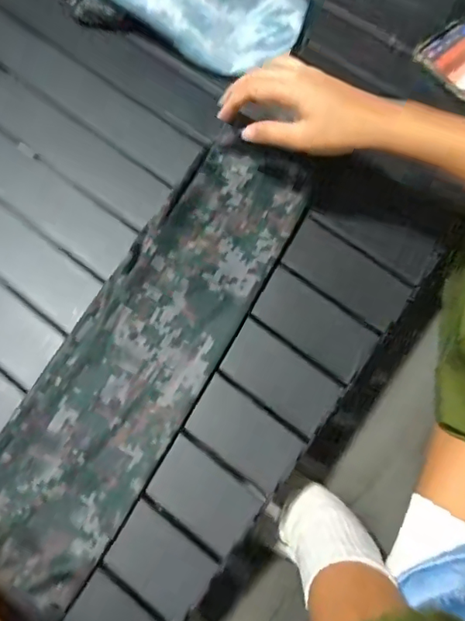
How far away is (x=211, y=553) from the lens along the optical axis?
0.388m

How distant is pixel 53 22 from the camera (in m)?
0.557

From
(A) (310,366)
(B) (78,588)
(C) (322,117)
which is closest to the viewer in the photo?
(B) (78,588)

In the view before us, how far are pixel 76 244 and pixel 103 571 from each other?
281 millimetres

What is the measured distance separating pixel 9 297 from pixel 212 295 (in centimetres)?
18.6

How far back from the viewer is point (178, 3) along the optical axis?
512mm

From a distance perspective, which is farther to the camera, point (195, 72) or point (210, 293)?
point (195, 72)

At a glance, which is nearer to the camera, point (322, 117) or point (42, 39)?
point (322, 117)

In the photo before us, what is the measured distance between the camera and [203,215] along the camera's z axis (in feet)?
1.551

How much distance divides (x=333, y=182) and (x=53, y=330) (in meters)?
0.294

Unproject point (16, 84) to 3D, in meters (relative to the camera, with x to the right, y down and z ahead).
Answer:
(-0.235, -0.245, 0.527)

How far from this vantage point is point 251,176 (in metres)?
0.479

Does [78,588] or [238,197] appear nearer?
[78,588]

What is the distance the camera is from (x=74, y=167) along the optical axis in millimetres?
490

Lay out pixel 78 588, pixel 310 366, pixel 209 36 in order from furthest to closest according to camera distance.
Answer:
pixel 209 36 > pixel 310 366 > pixel 78 588

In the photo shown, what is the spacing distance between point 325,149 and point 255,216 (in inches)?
3.75

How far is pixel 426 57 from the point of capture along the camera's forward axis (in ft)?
1.786

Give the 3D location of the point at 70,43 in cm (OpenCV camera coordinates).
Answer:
(-18.3, -30.2, 55.1)

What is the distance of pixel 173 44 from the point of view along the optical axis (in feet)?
1.739

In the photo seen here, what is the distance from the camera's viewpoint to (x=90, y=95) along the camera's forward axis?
20.82 inches

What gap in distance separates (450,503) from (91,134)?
0.488 metres

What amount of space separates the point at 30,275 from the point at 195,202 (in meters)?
0.169

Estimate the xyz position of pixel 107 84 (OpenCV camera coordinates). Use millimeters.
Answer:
(-137, -245, 533)
